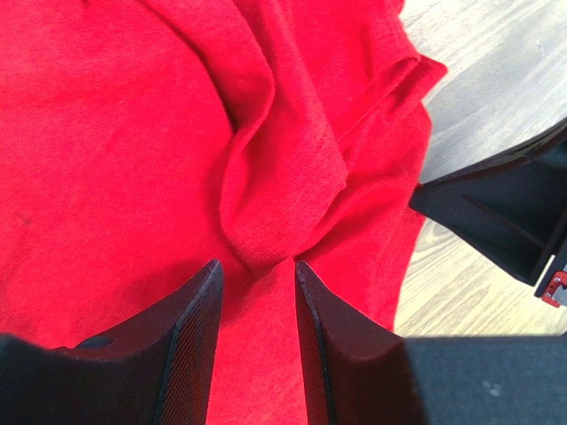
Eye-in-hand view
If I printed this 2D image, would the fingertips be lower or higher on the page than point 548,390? higher
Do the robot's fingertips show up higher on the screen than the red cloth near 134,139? no
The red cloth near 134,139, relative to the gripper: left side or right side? left
